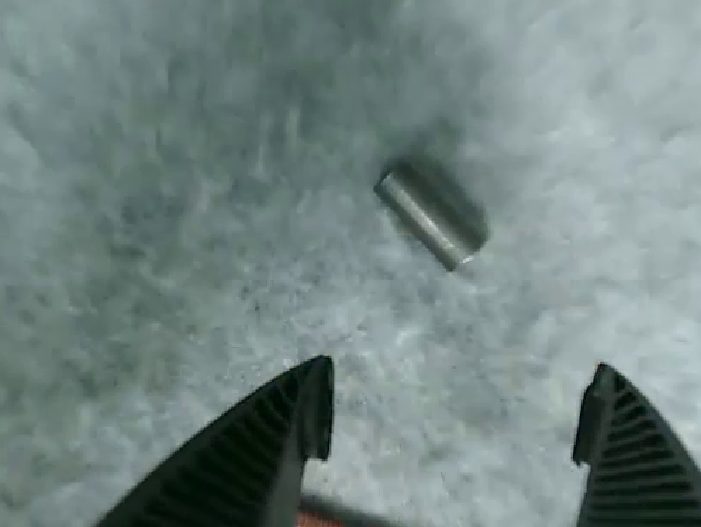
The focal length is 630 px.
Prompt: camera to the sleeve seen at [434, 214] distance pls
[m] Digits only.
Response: 0.181

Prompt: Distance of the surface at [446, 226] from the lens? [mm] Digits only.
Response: 181

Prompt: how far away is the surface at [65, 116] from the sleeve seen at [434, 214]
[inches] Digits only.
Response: 4.2

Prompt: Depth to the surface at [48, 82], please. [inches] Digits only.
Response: 7.1

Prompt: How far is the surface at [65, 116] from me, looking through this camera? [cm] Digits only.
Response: 18.1

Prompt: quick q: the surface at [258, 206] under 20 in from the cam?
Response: Yes.

